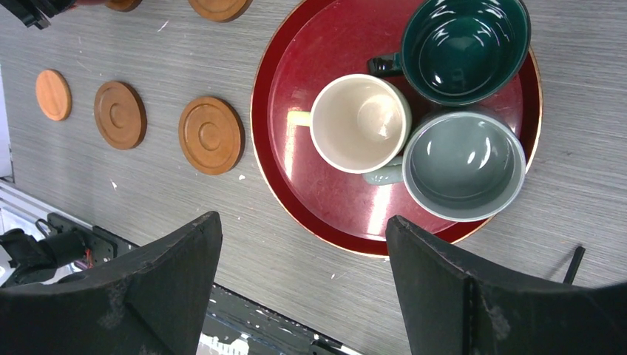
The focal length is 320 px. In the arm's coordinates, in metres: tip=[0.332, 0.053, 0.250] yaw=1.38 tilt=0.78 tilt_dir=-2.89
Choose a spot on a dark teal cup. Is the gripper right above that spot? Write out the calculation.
Dark teal cup: pixel (460, 57)
Going straight down, the gripper lands at: (366, 175)
Gap right in the picture ≈ 0.068 m
Gap up in the picture ≈ 0.107 m
Picture right, in the arm's axes = (cos(yaw), sin(yaw)) = (cos(1.38), sin(1.38)) = (0.190, 0.982)
Picture up, in the arm's axes = (-sin(yaw), cos(yaw)) = (-0.982, 0.190)
Move = gap right · picture right + gap up · picture up = 0.068 · (0.190, 0.982) + 0.107 · (-0.982, 0.190) = (-0.092, 0.087) m
Goal = tip + move = (0.332, 0.053) + (-0.092, 0.087) = (0.240, 0.140) m
Distance to move = √((-0.092)² + 0.087²) = 0.127 m
Lined up (within 0.02 m)? 0.127 ≥ 0.02, so no
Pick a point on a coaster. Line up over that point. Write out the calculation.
Coaster: pixel (210, 125)
Going straight down, the gripper lands at: (366, 175)
Gap right in the picture ≈ -0.243 m
Gap up in the picture ≈ 0.039 m
Picture right, in the arm's axes = (cos(yaw), sin(yaw)) = (cos(1.38), sin(1.38)) = (0.190, 0.982)
Picture up, in the arm's axes = (-sin(yaw), cos(yaw)) = (-0.982, 0.190)
Move = gap right · picture right + gap up · picture up = -0.243 · (0.190, 0.982) + 0.039 · (-0.982, 0.190) = (-0.084, -0.231) m
Goal = tip + move = (0.332, 0.053) + (-0.084, -0.231) = (0.248, -0.178) m
Distance to move = √((-0.084)² + (-0.231)²) = 0.246 m
Lined up to begin with (within 0.02 m)? 0.246 ≥ 0.02, so no
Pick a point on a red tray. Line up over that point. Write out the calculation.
Red tray: pixel (336, 32)
Going straight down, the gripper lands at: (366, 175)
Gap right in the picture ≈ -0.060 m
Gap up in the picture ≈ 0.142 m
Picture right, in the arm's axes = (cos(yaw), sin(yaw)) = (cos(1.38), sin(1.38)) = (0.190, 0.982)
Picture up, in the arm's axes = (-sin(yaw), cos(yaw)) = (-0.982, 0.190)
Move = gap right · picture right + gap up · picture up = -0.060 · (0.190, 0.982) + 0.142 · (-0.982, 0.190) = (-0.151, -0.032) m
Goal = tip + move = (0.332, 0.053) + (-0.151, -0.032) = (0.181, 0.021) m
Distance to move = √((-0.151)² + (-0.032)²) = 0.154 m
Lined up to begin with (within 0.02 m)? 0.154 ≥ 0.02, so no
